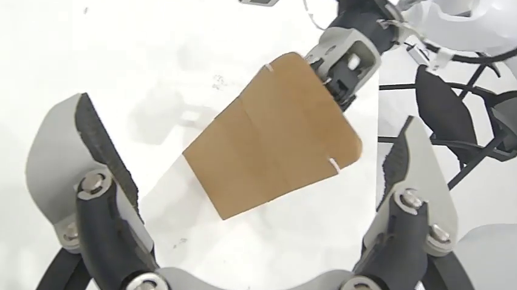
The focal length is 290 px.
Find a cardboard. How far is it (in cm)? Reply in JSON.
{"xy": [274, 142], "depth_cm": 19.7}
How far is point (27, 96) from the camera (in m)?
0.243
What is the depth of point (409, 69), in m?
2.442
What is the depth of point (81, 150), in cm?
8.1
